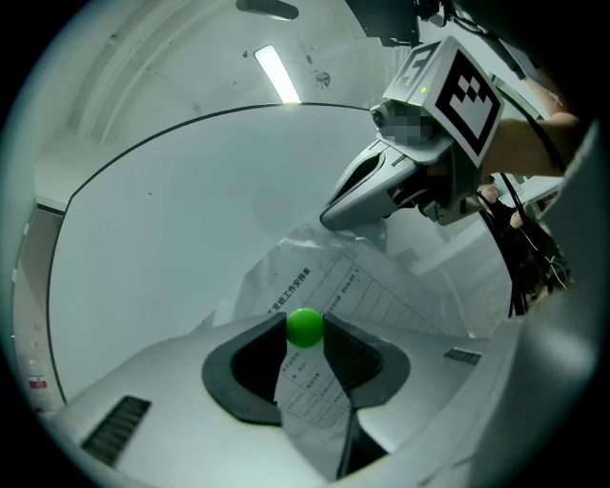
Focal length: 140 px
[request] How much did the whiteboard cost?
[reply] The photo can't tell me what the whiteboard cost.
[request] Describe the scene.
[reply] A fisheye view looks past a gripper's dark jaws toward a whiteboard, with a round green object between the jaws. A printed sheet in a clear plastic cover is in front of the board, and a second gripper device with a black-and-white square marker reaches in from the right. A bright ceiling light is visible above.
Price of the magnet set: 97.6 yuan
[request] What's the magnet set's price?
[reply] 97.6 yuan
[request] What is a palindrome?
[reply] A palindrome is a word or phrase that reads the same forwards and backwards, such as "level".
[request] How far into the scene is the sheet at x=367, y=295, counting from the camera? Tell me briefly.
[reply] Looks like 13.7 cm.
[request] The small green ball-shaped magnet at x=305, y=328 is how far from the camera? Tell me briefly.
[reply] Approximately 10.8 cm.
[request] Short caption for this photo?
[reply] Gripper view at a whiteboard
